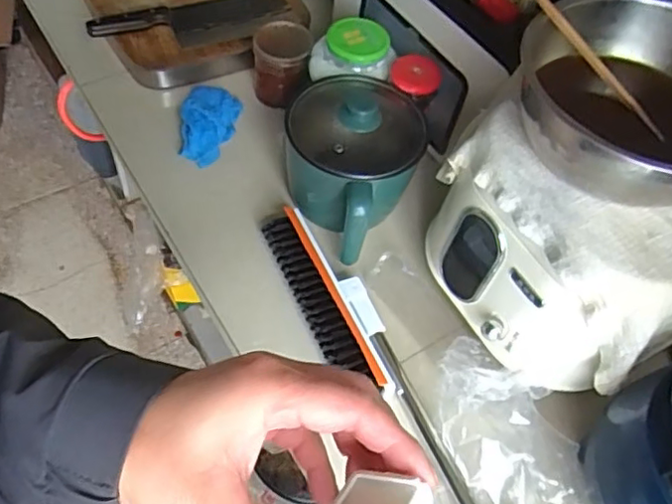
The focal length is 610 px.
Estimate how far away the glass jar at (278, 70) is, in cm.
87.7
